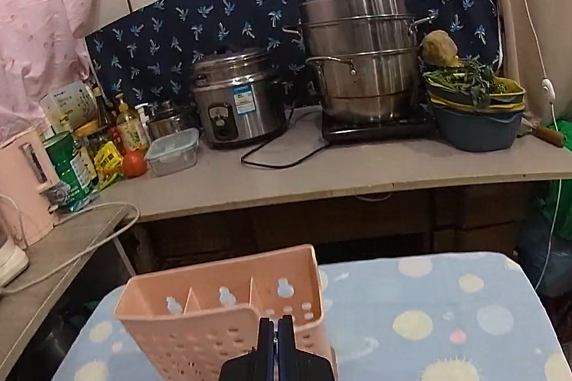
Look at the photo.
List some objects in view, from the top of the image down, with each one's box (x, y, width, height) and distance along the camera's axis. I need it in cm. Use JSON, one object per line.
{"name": "silver rice cooker", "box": [192, 48, 94, 100], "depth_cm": 85.6}
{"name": "blue plastic basin", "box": [433, 107, 90, 45], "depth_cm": 63.9}
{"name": "clear plastic container", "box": [145, 128, 53, 49], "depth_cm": 86.3}
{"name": "red tomato", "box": [122, 150, 26, 28], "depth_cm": 93.9}

